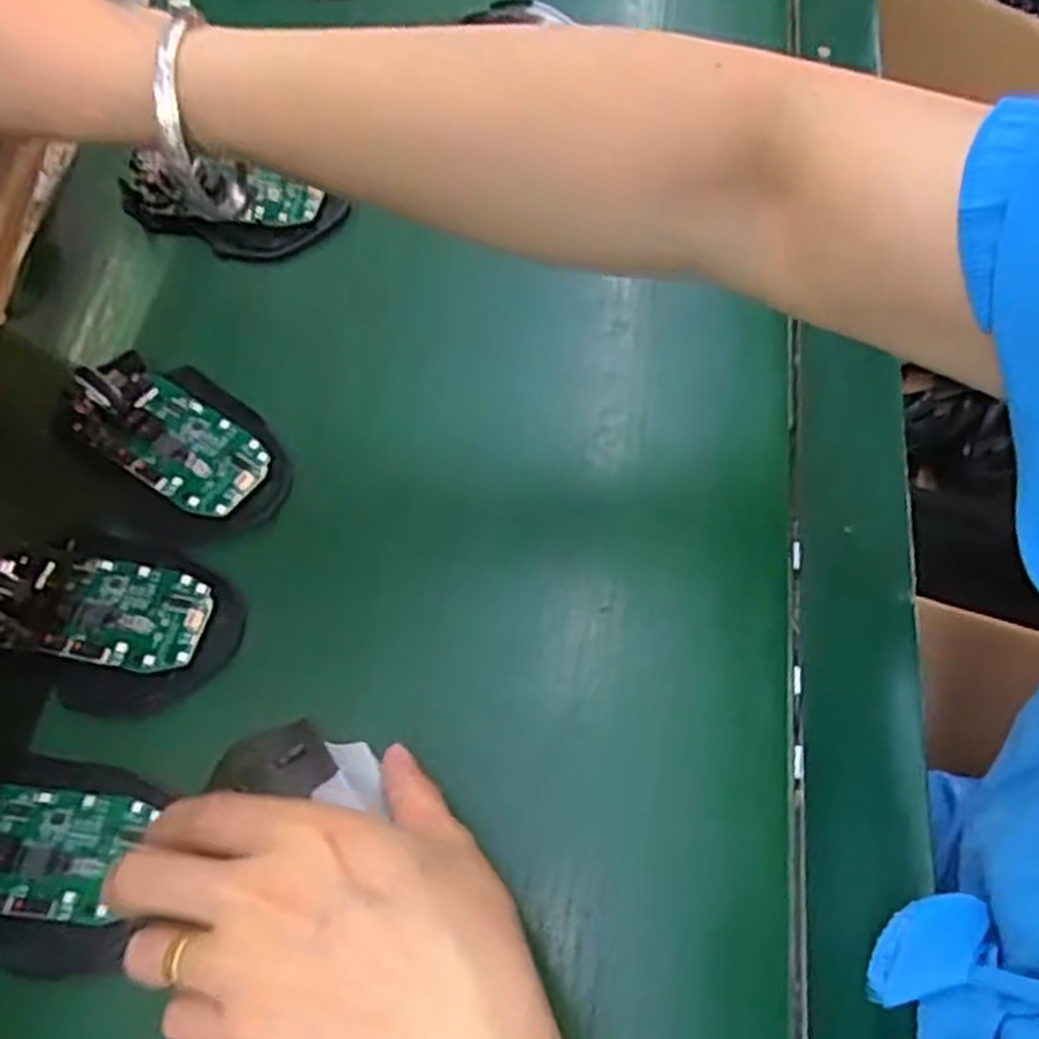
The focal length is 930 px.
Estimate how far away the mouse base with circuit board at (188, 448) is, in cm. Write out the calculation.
Endpoints: (76, 368), (282, 504)
Physical span: about 11.2 cm
Span in pixels = sqrt((282 - 76)^2 + (504 - 368)^2) = 247 px
Distance from the camera = focal length * physical span / span in pixels = 930 * 11.2 / 247 = 42.2 cm
